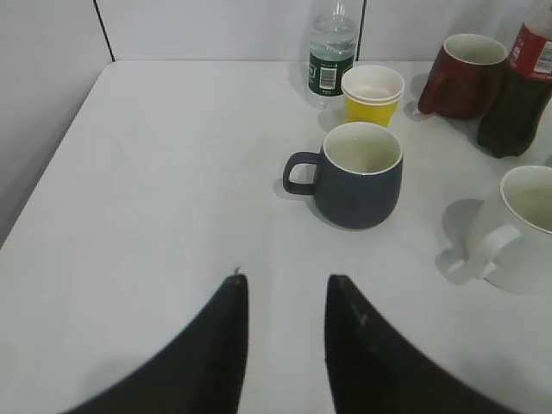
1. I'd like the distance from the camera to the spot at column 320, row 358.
13.7 inches
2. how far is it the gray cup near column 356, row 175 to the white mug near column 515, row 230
5.3 inches
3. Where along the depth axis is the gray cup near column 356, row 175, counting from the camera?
15.4 inches
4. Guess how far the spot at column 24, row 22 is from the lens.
19.9 inches
